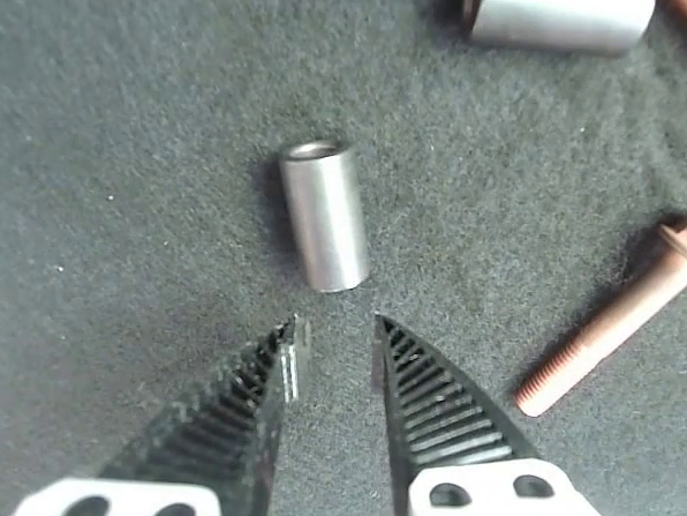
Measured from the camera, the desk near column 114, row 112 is 12.8 centimetres away.
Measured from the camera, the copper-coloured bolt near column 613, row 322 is 15.5 centimetres away.
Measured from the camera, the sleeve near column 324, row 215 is 12.2 centimetres away.
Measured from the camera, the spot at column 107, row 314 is 15.9 centimetres away.
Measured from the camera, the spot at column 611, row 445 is 18.5 centimetres away.
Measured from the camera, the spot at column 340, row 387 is 17.3 centimetres away.
